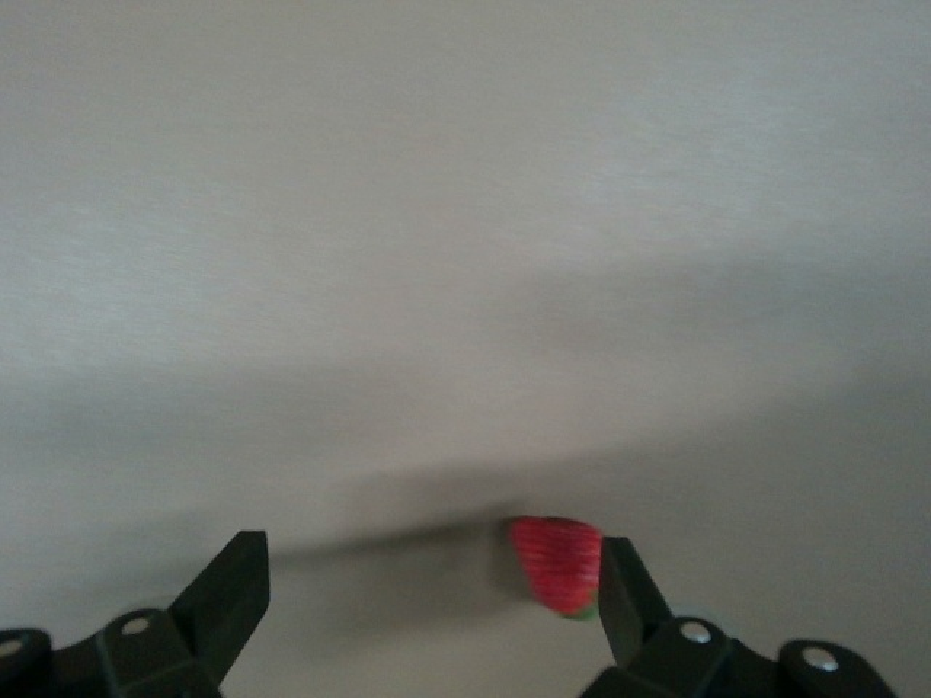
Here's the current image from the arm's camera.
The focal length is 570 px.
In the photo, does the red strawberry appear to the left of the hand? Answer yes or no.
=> No
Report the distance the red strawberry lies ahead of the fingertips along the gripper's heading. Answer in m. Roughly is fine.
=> Roughly 0.02 meters
